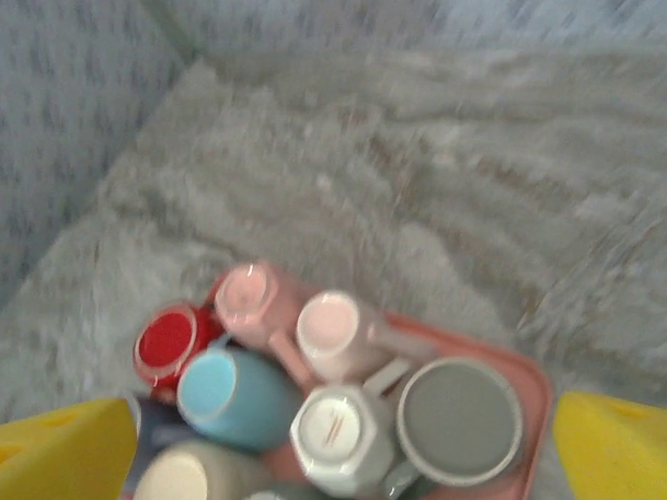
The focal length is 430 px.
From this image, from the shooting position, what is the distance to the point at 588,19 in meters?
0.528

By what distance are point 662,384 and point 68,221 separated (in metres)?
0.881

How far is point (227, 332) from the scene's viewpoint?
395 millimetres

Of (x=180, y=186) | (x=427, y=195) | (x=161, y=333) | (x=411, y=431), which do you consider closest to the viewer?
(x=411, y=431)

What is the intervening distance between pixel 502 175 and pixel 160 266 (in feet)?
1.489

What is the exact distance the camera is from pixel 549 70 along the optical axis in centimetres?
52.8

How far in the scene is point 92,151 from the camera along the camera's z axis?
792 mm

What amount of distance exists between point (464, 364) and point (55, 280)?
2.095 ft

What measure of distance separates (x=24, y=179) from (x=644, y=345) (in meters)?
0.868

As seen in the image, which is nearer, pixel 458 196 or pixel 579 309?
pixel 579 309

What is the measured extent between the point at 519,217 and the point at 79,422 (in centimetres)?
44.0

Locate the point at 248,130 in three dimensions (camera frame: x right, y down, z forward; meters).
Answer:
(-0.135, -0.188, 0.678)

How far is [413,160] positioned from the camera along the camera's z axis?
530 mm

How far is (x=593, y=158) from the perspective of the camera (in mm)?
445

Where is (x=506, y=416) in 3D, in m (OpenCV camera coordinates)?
(0.103, 0.099, 0.250)

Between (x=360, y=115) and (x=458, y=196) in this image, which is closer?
(x=458, y=196)

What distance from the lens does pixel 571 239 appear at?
0.410 meters

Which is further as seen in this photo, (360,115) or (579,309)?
(360,115)

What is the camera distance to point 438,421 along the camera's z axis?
10.37 inches

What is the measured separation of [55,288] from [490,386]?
64.5 cm

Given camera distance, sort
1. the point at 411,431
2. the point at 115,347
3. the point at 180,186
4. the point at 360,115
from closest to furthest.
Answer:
the point at 411,431 → the point at 115,347 → the point at 360,115 → the point at 180,186

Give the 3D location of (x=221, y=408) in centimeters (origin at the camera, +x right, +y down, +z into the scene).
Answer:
(-8.6, 12.3, 33.0)

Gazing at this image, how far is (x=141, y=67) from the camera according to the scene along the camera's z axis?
84.1 centimetres
